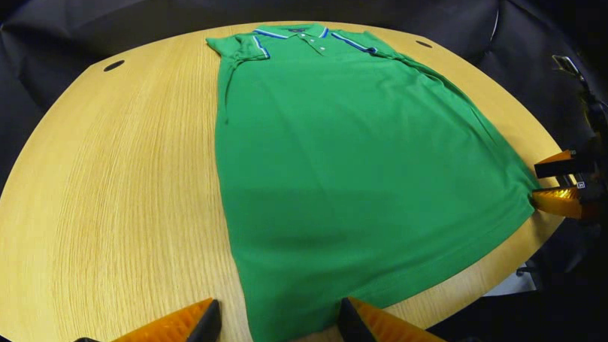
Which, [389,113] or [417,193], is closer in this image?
[417,193]

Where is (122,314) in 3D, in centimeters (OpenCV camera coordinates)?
(-12.4, 10.4, 9.9)

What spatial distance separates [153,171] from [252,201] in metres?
0.10

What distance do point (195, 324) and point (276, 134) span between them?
0.18 metres

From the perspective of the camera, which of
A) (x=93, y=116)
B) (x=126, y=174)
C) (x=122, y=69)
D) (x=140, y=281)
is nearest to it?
(x=140, y=281)

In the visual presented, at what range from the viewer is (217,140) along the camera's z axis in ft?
0.67

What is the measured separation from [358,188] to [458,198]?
97 mm

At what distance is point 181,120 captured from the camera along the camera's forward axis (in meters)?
0.22

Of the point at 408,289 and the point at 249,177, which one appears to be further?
the point at 249,177

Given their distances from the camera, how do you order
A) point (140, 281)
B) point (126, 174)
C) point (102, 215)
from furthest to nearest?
point (126, 174)
point (102, 215)
point (140, 281)

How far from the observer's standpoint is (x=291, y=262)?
5.36 inches

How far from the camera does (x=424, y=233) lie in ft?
0.51

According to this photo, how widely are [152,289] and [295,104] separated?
227mm

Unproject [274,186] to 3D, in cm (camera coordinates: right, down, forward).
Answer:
(-2.1, 1.3, 17.3)

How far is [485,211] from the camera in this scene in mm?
176

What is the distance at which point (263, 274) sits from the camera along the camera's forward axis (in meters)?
0.13

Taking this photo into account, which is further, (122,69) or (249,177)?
(122,69)

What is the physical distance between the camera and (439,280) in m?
0.14

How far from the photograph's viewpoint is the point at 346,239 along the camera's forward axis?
0.15 meters

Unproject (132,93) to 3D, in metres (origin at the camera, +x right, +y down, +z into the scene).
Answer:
(-0.242, -0.143, 0.270)

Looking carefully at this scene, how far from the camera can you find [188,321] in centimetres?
9.0

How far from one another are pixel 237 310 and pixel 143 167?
0.16 m

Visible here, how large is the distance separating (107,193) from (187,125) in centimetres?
10.9
